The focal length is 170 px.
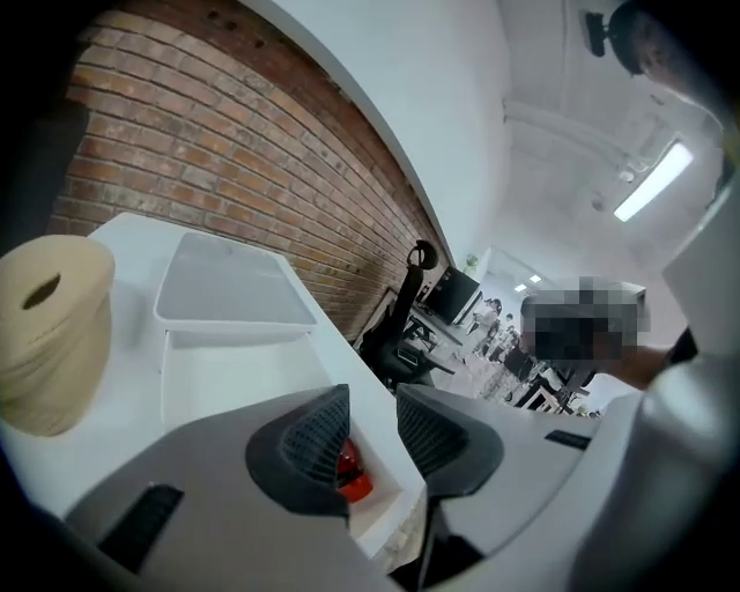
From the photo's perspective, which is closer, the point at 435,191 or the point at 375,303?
the point at 435,191

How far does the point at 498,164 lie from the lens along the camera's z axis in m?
1.480

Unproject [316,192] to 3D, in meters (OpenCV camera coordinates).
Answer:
(-0.246, -0.458, 0.668)

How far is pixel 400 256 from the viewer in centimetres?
146.5

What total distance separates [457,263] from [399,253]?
4.403ft

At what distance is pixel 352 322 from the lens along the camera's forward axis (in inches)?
61.24

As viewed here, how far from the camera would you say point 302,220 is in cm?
70.4

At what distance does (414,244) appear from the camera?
1.514 meters

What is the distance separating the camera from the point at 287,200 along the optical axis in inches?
23.80

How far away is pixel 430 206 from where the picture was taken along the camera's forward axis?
1106 mm

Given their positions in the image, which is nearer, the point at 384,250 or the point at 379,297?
the point at 384,250

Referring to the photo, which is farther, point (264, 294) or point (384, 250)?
point (384, 250)

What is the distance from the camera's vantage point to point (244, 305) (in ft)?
0.622

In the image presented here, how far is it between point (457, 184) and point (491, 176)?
91.9 centimetres

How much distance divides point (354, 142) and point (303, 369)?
0.886 metres

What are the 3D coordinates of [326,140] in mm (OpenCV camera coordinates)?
(-186, -634, 547)

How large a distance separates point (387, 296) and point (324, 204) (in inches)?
41.92

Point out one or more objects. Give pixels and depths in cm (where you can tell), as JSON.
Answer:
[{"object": "red cap", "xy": [352, 472]}, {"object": "white open box", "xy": [231, 383], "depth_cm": 15.7}]
